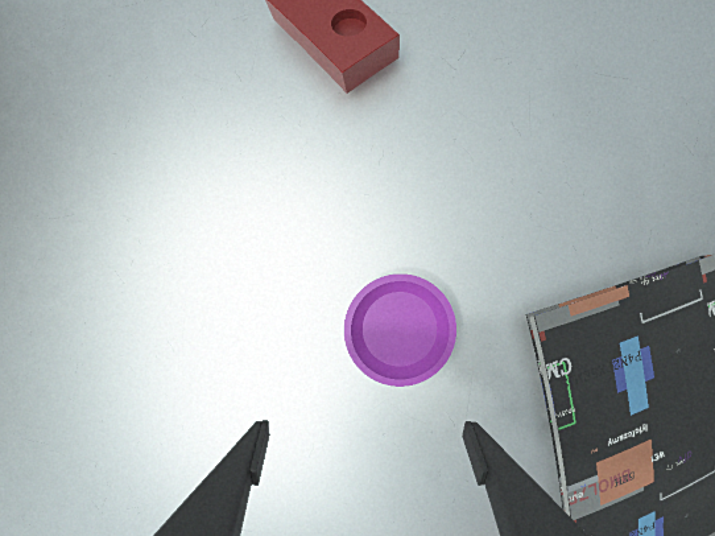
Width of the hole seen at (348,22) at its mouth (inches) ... 0.8 inches
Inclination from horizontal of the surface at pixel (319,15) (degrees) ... 0 deg
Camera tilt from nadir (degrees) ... 5 deg
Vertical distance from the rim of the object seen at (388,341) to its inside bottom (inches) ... 0.4 inches
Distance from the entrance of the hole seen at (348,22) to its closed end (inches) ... 0.4 inches
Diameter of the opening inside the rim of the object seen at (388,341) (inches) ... 2.1 inches
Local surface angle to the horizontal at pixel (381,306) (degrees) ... 1 deg
